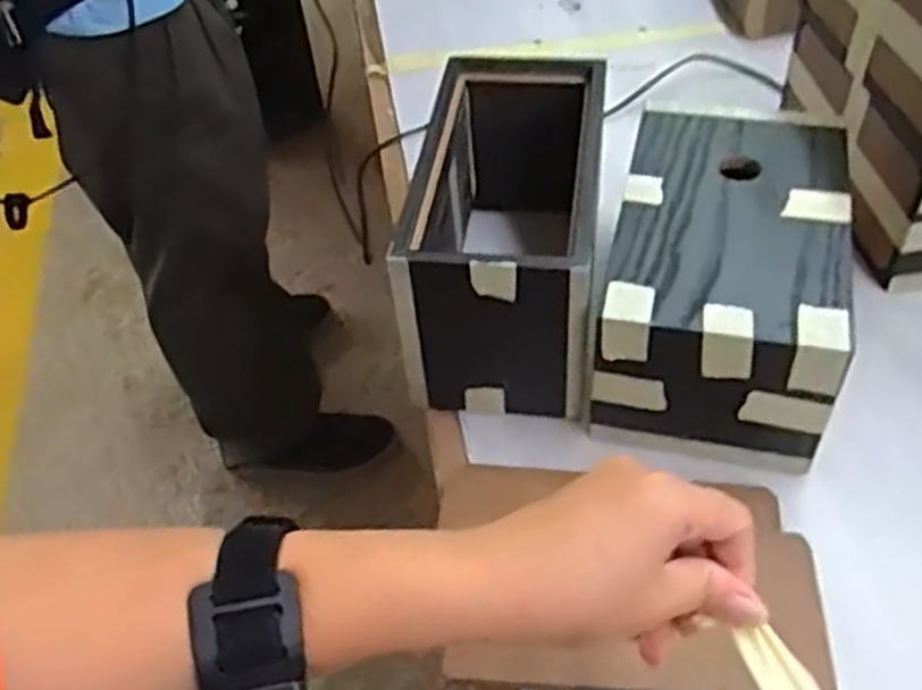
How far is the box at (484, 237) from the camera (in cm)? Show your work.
Edge pixels: (504, 57), (480, 412)
Real size ≈ 23.8 cm
Apparent size = √((504 − 480)² + (412 − 57)²) = 356 px
Focal length ≈ 910 px
Depth = focal length × real size / apparent size = 910 × 23.8 / 356 = 60.8 cm
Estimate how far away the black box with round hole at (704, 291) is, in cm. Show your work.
Edge pixels: (720, 115), (720, 460)
Real size ≈ 21.8 cm
Apparent size = 460 − 115 = 345 px
Depth = focal length × real size / apparent size = 910 × 21.8 / 345 = 57.5 cm
